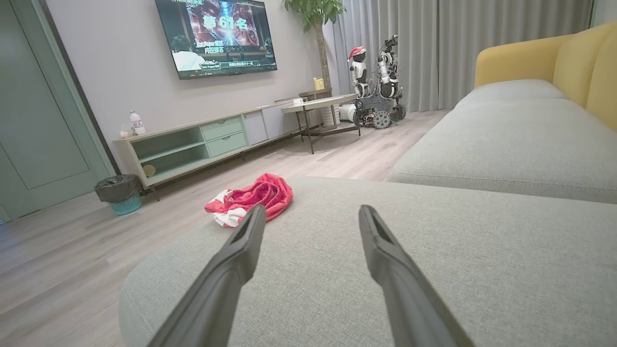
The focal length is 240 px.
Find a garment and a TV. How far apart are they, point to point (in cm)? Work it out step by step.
Garment: at (268, 192), depth ~ 47.3 cm
TV: at (217, 30), depth ~ 226.8 cm
Difference in the image plane ~ 177.1 cm
Depth difference = 226.8 - 47.3 = 179.5 cm
Total distance = sqrt(difference in the image plane**2 + depth difference**2) = sqrt(177.1**2 + 179.5**2) = 252.2 cm
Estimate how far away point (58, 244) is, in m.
1.416
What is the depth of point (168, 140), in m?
2.009
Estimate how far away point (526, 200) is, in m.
0.355
